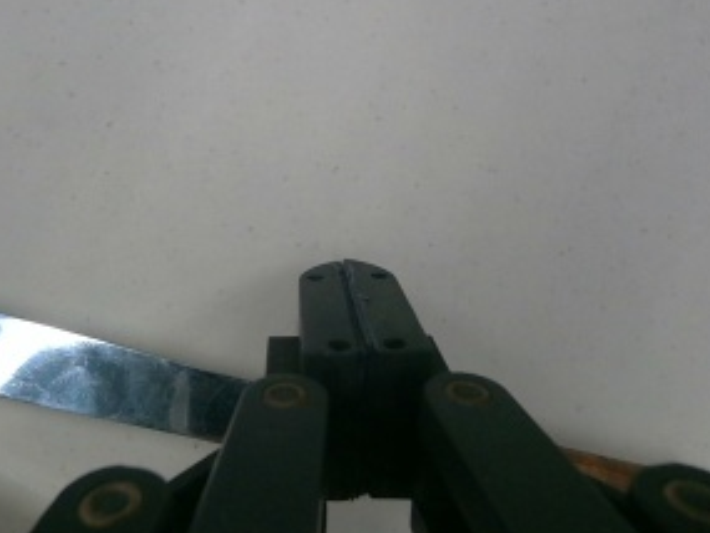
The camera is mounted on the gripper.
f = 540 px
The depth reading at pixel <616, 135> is 13 cm.
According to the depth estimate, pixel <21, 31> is 10 cm from the camera.
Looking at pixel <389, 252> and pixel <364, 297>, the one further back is pixel <389, 252>.
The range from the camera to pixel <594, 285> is 13 cm.
